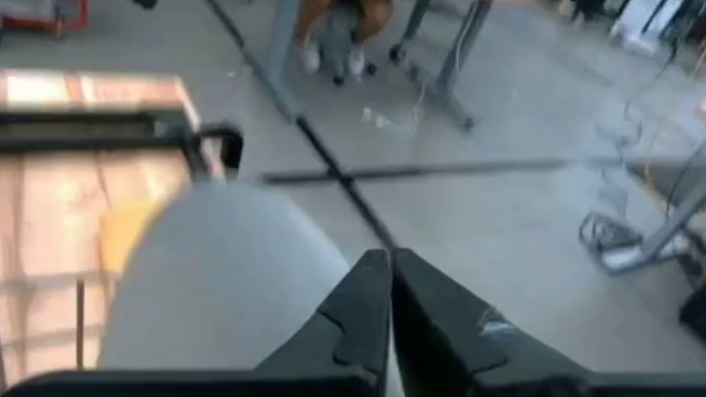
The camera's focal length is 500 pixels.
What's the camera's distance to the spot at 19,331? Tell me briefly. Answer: The depth of the spot at 19,331 is 1.3ft.
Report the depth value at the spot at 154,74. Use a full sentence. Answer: The range from the camera to the spot at 154,74 is 7.4ft.
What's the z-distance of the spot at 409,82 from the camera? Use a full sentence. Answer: Along the camera's viewing axis, the spot at 409,82 is 10.3ft out.
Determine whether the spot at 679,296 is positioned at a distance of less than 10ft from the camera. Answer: yes
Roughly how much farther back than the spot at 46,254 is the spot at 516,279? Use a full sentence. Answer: Seen from the camera, the spot at 516,279 lies further off than the spot at 46,254 by about 4.6ft.
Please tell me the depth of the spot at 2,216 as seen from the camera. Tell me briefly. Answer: The camera is separated from the spot at 2,216 by 1.5ft.
